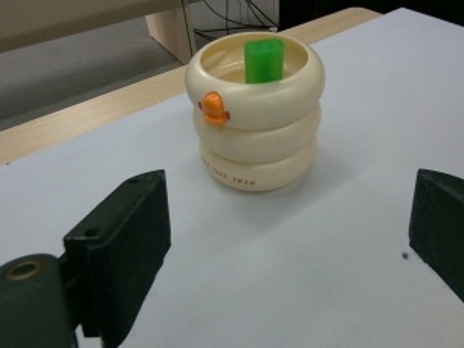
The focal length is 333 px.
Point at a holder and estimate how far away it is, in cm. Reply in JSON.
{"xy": [255, 122], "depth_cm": 22.2}
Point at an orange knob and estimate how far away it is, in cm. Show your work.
Pixel: (213, 109)
Opposite edges: (207, 95), (221, 124)
Apparent span = sqrt((221 - 207)**2 + (124 - 95)**2) = 32 px
True span ~ 2.1 cm
Depth = focal length * true span / apparent span = 333 * 2.1 / 32 = 21.9 cm
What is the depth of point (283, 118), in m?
0.226
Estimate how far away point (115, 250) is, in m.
0.067
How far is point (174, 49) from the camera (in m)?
1.998
